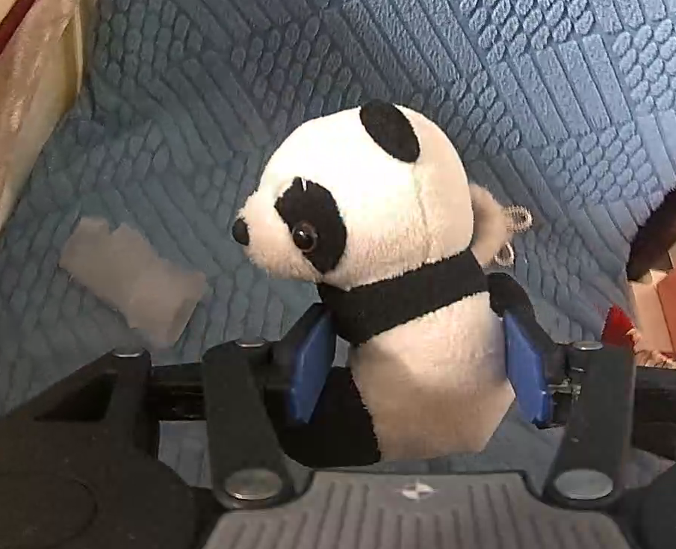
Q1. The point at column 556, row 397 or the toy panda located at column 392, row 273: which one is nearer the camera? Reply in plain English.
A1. The point at column 556, row 397 is closest.

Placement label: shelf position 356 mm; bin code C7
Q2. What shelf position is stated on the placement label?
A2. 356 mm

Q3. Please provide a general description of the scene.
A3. A black-and-white plush toy is positioned between the blue-padded jaws of a gripper. Beneath it lies a blue textured fabric, with a pale, translucent-looking item to the left. Other partly visible objects appear at the left and right edges of the view.

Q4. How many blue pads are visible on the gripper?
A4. There are two blue pads visible on the gripper.

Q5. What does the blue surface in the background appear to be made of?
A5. Textured, quilted fabric

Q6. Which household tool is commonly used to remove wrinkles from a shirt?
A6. A clothes iron

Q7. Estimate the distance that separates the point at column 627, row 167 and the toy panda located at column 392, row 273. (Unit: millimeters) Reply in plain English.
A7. Close to 233 mm.

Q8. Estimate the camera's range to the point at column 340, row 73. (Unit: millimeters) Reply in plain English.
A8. It's 281 mm away.

